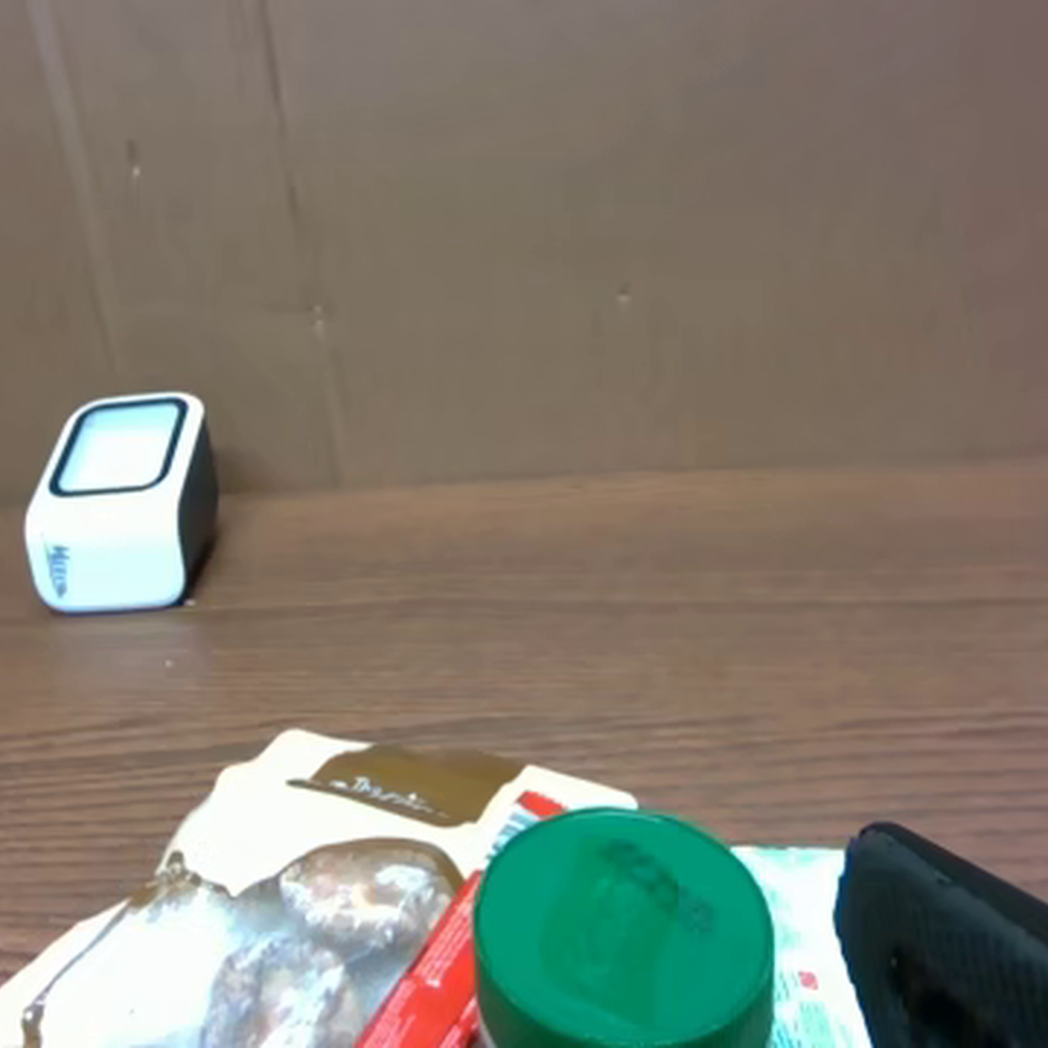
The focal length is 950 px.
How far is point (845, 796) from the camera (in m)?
0.340
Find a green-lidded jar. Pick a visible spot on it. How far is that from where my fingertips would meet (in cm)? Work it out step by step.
Where the fingertips would meet: at (388, 867), depth ≈ 9.5 cm
Green-lidded jar: at (621, 906), depth ≈ 20.9 cm
Forward = object depth - fingertip depth = 20.9 - 9.5 = 11.4 cm
Right of the fingertips ≈ 5.1 cm
Down from the fingertips ≈ 5.1 cm
Distance = √(forward² + right² + down²) = √(11.4² + 5.1² + 5.1²) = 13.5 cm
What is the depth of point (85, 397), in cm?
66.7
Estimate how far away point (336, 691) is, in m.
0.440
